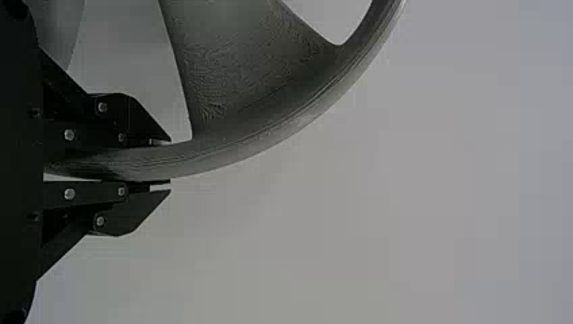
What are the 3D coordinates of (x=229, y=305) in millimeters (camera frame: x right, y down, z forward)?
(-53, 126, 259)

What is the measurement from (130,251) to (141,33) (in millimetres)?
196

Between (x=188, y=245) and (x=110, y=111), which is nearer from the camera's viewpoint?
(x=110, y=111)

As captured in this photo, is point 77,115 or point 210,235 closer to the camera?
point 77,115

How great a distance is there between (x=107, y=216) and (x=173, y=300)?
0.593 feet

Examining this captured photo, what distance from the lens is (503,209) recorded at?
264 millimetres

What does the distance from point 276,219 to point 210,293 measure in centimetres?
8.9

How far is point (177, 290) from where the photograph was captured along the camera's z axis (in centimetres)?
25.8

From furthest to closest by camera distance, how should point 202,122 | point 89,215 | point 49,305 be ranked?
1. point 49,305
2. point 202,122
3. point 89,215

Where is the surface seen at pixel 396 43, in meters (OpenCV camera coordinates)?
(0.098, -0.110, 0.262)

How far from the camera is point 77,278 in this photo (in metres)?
0.256

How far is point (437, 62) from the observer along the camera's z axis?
26.3cm

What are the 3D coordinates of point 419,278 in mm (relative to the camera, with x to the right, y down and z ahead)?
(120, 104, 263)

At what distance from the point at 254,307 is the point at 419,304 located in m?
0.150

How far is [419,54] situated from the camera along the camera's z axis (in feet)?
0.862

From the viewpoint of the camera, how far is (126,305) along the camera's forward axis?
257mm

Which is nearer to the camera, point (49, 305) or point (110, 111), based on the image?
point (110, 111)

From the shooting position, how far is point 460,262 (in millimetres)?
264

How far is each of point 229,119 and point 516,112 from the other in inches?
10.69

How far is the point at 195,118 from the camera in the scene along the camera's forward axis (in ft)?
0.448

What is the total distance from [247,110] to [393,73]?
0.181 meters

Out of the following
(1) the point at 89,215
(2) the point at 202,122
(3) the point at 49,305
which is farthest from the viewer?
(3) the point at 49,305

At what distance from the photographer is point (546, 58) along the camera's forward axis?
0.869 ft
